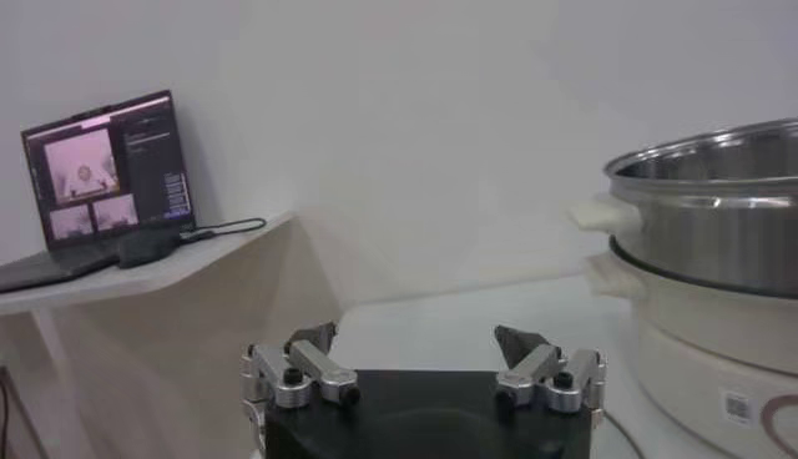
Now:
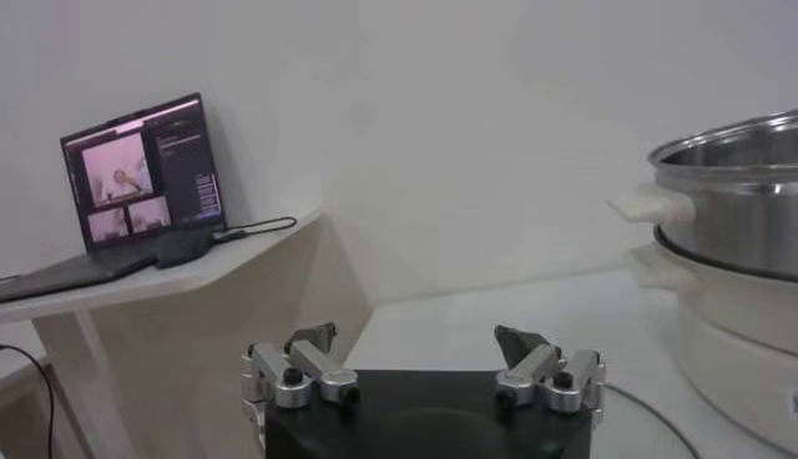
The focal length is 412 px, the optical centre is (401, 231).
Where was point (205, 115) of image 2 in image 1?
[175, 113]
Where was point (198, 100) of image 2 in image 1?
[169, 97]
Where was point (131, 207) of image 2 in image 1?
[96, 205]
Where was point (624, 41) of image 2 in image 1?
[590, 55]
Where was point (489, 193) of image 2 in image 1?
[459, 199]
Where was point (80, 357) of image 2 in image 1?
[38, 359]
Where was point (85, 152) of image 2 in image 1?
[48, 147]
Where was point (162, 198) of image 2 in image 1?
[129, 196]
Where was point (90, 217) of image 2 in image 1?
[52, 214]
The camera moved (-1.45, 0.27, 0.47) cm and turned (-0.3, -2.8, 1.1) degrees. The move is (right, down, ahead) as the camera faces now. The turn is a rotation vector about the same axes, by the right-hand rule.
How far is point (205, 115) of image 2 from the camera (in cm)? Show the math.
In image 1: (175, 113)
Lens distortion: small
Corrected for the turn = (175, 113) rotated by (0.3, 2.8, -1.1) degrees = (198, 118)
Shift in x = 198 - 205 = -7 px, too small to triangulate
Depth by eye ≈ 77.0 cm
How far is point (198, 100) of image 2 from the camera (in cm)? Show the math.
In image 1: (169, 97)
Lens distortion: small
Corrected for the turn = (169, 97) rotated by (0.3, 2.8, -1.1) degrees = (192, 102)
Shift in x = 192 - 198 = -6 px, too small to triangulate
Depth by eye ≈ 74.9 cm
